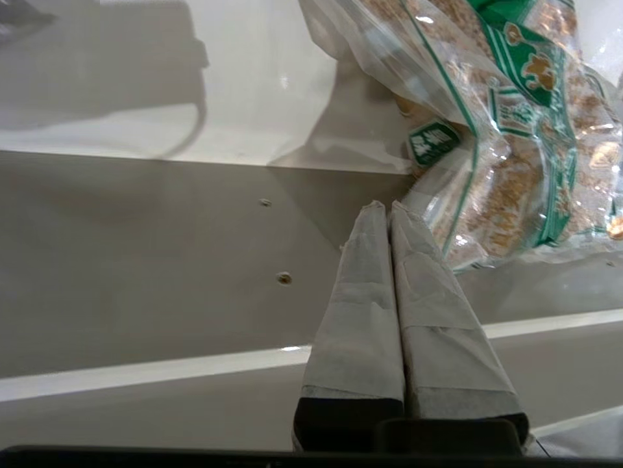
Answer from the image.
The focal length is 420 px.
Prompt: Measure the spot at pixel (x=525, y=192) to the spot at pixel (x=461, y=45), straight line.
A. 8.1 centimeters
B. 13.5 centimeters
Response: A

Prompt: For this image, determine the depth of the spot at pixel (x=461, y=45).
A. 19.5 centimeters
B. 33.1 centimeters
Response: A

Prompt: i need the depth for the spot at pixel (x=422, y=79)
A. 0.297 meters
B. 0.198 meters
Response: B

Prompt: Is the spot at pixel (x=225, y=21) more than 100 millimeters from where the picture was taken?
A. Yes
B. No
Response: A

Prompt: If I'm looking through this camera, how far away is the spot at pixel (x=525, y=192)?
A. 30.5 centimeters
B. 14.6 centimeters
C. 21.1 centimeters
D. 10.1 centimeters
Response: C

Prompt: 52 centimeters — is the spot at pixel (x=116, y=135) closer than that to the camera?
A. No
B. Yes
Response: B

